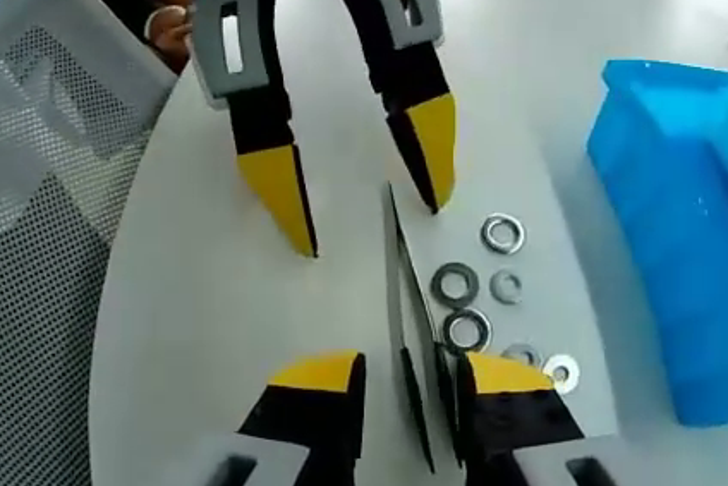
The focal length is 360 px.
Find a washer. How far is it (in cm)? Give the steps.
Location: (498, 218)
Edges: (483, 224), (523, 244)
Size in pixels = √((523 - 483)² + (244 - 224)²) = 45 px
True size ≈ 2.0 cm
Depth = focal length × true size / size in pixels = 360 × 2.0 / 45 = 16.0 cm
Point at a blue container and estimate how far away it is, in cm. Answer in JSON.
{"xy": [711, 243], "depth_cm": 9.3}
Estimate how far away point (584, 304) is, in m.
0.133
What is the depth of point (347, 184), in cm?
17.0
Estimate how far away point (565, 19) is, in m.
0.266
